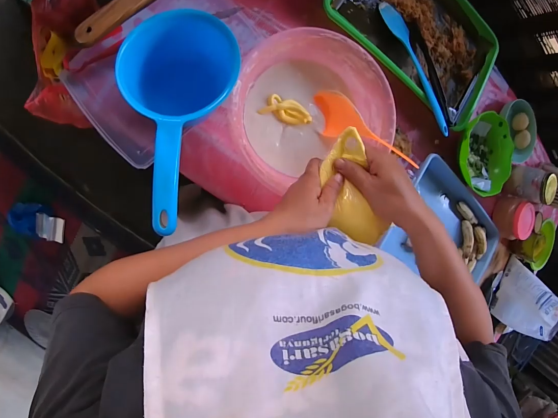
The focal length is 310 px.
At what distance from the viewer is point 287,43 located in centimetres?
39.0

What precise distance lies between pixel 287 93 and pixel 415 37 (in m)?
0.279

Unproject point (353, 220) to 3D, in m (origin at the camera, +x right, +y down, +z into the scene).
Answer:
(0.081, 0.013, 0.334)

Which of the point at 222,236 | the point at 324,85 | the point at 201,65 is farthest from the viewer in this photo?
the point at 324,85

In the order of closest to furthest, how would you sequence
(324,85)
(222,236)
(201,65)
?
(222,236), (201,65), (324,85)

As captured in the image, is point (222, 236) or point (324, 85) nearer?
point (222, 236)

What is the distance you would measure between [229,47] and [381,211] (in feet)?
0.832

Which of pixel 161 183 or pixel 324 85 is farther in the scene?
pixel 324 85

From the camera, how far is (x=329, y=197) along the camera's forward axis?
0.324 metres

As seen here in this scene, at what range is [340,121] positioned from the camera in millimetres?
476

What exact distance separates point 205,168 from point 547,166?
0.893 m

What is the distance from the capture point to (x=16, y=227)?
3.345 feet

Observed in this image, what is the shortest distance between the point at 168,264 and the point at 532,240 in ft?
2.771

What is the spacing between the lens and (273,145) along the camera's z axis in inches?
18.53

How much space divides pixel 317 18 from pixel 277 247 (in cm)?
42.9

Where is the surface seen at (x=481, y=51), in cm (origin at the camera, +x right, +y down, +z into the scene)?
(44.9, -32.3, 51.0)

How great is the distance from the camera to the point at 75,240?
1.123 meters

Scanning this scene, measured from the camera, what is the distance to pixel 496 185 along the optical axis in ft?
1.713

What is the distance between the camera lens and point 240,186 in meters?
0.463

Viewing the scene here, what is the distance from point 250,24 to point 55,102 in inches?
13.78

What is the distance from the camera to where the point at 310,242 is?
0.834ft

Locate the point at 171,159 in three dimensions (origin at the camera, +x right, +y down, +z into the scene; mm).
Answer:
(-111, -50, 308)

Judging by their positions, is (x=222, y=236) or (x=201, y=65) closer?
(x=222, y=236)
